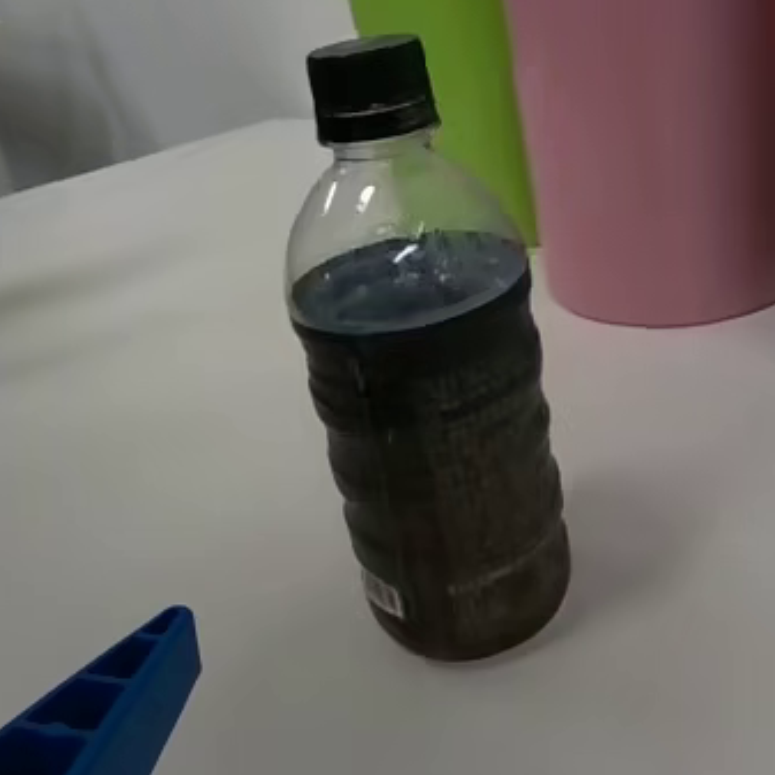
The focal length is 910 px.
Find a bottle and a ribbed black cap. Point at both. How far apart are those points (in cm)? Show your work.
Bottle: at (419, 332), depth ≈ 22.8 cm
Ribbed black cap: at (392, 81), depth ≈ 22.1 cm
Offset across the image ≈ 6.2 cm
Depth offset = 22.8 − 22.1 = 0.7 cm
Total distance = √(offset across the image² + depth offset²) = √(6.2² + 0.7²) = 6.2 cm
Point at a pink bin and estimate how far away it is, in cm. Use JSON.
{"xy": [649, 31], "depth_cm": 39.4}
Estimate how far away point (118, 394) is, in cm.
48.2
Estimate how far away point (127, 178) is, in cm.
90.0
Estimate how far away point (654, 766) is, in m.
0.244
